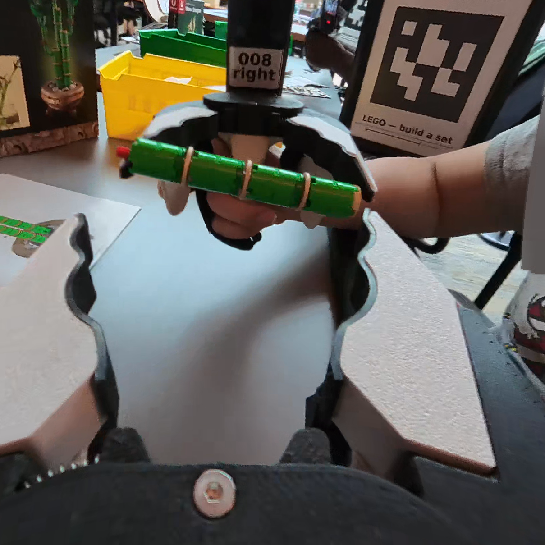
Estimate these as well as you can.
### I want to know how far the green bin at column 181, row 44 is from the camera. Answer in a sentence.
Relative to the camera, the green bin at column 181, row 44 sits at a depth of 74.6 centimeters.

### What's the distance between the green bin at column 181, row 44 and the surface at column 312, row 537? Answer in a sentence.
The green bin at column 181, row 44 and the surface at column 312, row 537 sit about 90.7 centimeters from each other.

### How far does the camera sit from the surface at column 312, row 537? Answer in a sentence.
The surface at column 312, row 537 appears at a camera distance of 5.0 centimeters.

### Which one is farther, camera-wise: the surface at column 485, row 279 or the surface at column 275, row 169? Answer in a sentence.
Of the surface at column 485, row 279 and the surface at column 275, row 169, the more distant from the viewpoint is the surface at column 485, row 279.

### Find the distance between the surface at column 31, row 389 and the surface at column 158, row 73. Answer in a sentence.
In the real scene, the surface at column 31, row 389 and the surface at column 158, row 73 are separated by 73.8 centimeters, point to point.

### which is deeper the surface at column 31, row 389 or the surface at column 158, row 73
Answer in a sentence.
Looking at the surface at column 31, row 389 and the surface at column 158, row 73, the one further back is the surface at column 158, row 73.

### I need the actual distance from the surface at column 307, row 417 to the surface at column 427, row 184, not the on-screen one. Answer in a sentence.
The 3D distance between the surface at column 307, row 417 and the surface at column 427, row 184 comes to 31.1 centimeters.

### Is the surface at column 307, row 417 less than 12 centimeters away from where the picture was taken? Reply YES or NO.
NO

